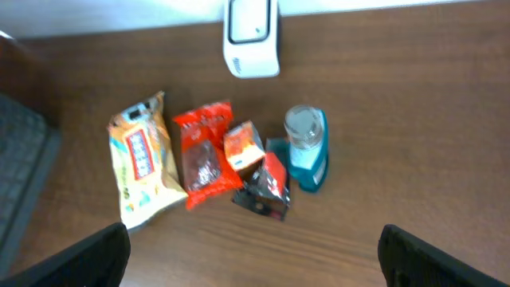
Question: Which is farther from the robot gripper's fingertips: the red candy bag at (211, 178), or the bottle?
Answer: red candy bag

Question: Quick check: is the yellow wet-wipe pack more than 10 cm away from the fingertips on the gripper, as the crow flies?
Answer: yes

